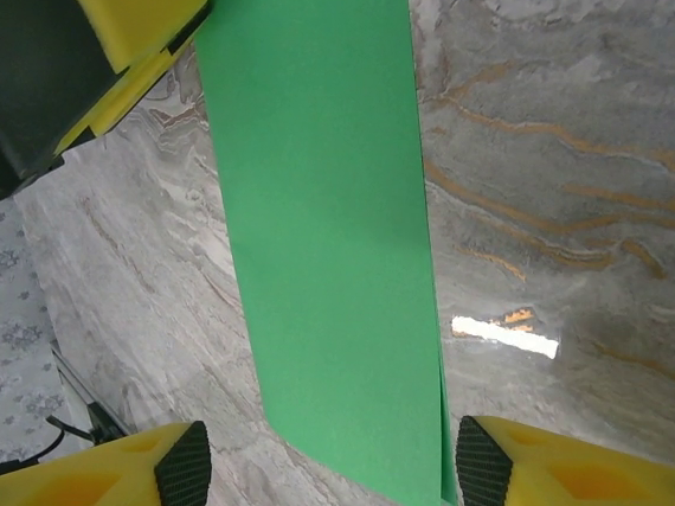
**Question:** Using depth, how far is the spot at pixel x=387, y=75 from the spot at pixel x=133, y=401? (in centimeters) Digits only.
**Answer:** 37.7

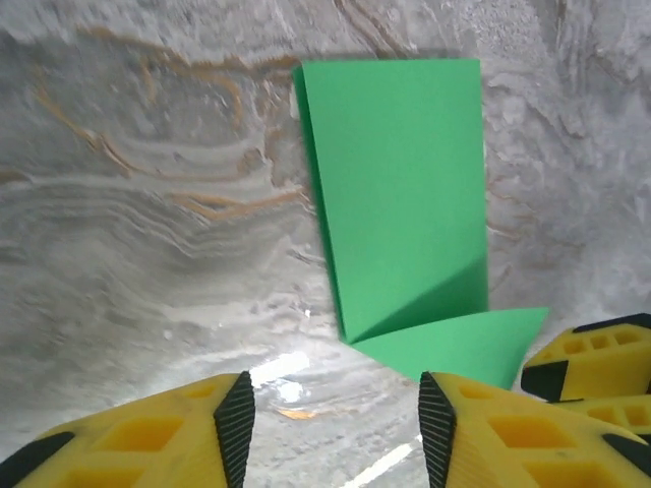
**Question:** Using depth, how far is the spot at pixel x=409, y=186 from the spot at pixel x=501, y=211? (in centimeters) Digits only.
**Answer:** 7.8

